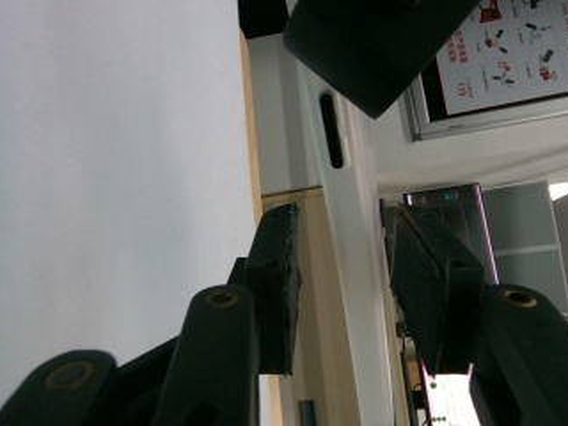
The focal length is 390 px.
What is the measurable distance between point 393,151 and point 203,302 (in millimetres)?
1474

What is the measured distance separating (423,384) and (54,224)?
1786mm

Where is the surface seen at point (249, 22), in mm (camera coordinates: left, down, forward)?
(129, -731, 1484)

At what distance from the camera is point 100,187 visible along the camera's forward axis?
24.2 centimetres

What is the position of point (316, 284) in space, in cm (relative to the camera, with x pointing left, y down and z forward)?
(-13.1, 28.1, 150.1)

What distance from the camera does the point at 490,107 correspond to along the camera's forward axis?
1378 millimetres

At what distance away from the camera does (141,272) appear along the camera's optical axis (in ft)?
0.870

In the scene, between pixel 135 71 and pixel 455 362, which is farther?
pixel 135 71

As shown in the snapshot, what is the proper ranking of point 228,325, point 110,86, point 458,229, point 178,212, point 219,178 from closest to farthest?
point 228,325
point 110,86
point 178,212
point 219,178
point 458,229

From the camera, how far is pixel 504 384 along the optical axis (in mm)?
63

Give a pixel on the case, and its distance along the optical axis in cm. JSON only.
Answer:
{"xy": [357, 302], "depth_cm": 8.1}

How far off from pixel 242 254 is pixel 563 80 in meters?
1.476

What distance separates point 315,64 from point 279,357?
6.0 cm

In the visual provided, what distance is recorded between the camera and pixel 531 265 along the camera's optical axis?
1.884 meters

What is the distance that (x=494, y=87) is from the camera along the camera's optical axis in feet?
4.528

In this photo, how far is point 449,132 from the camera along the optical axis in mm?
1407

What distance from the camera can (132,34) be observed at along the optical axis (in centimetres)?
29.7

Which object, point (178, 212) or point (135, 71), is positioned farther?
point (178, 212)
